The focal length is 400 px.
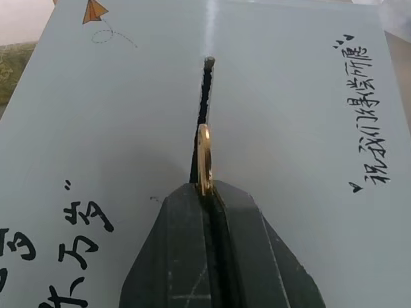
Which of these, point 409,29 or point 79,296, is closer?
point 79,296

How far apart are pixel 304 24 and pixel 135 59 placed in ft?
0.21

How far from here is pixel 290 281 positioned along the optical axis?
6.6 cm

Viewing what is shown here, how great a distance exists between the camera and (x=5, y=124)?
0.12 meters

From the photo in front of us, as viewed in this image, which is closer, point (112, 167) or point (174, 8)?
point (112, 167)

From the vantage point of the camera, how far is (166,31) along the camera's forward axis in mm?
147

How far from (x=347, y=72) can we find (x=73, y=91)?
93 millimetres

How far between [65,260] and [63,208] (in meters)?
0.01

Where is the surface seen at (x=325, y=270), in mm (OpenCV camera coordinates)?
(30, 30, 102)

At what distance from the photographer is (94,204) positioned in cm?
10.6

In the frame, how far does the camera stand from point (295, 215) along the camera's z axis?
0.11 m

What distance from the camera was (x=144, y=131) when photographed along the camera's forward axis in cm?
12.0

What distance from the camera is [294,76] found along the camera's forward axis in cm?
13.9

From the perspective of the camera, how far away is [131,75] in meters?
0.13

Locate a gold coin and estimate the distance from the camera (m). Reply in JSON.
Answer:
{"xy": [204, 161], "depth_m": 0.100}

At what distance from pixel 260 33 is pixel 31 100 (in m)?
0.08

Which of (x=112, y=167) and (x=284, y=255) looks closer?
(x=284, y=255)

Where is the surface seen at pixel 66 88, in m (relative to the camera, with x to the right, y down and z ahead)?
(-0.046, -0.022, 0.128)
